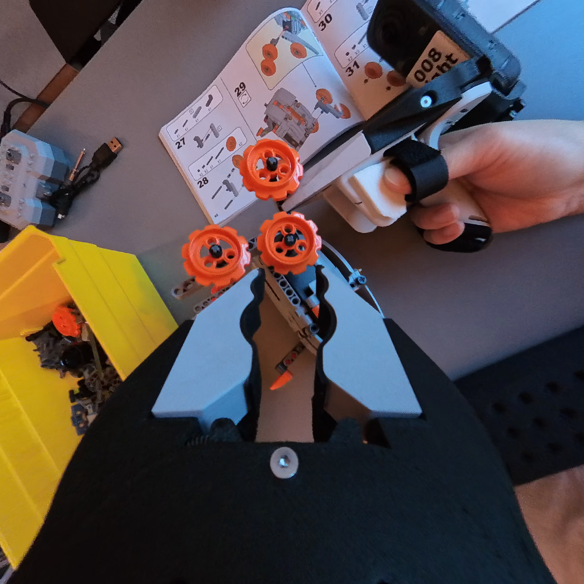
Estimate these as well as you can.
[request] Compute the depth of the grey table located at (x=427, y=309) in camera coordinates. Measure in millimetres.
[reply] That's 233 mm.
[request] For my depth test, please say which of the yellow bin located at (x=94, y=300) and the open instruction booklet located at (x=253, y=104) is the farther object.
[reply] I think the open instruction booklet.
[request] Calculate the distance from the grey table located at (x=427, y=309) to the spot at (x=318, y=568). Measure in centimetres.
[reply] Estimated: 23.3 cm.
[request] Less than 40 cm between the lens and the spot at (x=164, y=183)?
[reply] yes
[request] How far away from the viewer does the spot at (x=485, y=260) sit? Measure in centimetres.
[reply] Around 22.0 cm.
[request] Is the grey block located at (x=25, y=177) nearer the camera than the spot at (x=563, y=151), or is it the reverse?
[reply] The nearer one is the spot at (x=563, y=151).
